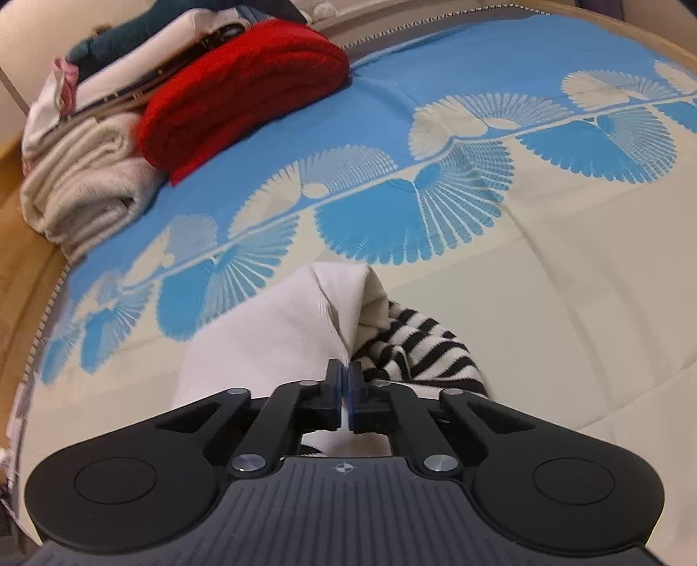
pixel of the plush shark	not in this picture
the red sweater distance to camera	625 millimetres
